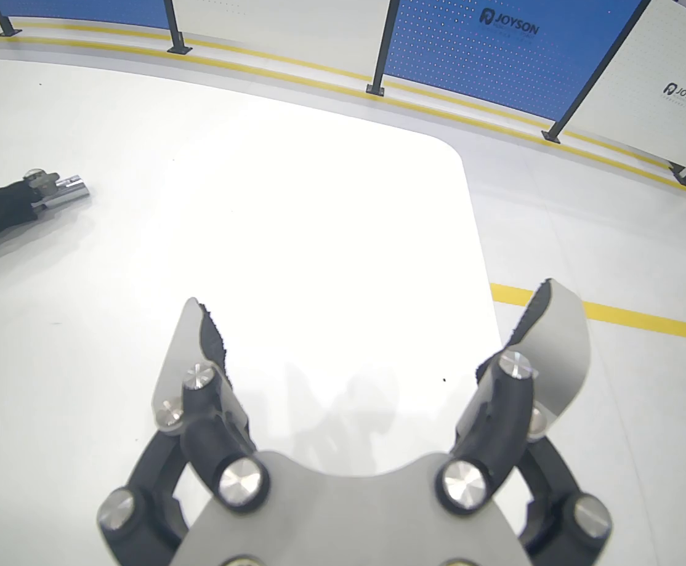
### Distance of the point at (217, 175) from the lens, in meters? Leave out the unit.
0.310

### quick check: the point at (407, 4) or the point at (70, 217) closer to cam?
point at (70, 217)

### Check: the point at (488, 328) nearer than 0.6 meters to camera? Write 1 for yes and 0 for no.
1

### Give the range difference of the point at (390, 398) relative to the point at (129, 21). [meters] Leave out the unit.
-1.847

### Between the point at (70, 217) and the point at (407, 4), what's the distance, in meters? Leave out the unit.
2.363

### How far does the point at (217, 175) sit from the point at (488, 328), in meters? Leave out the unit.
0.306

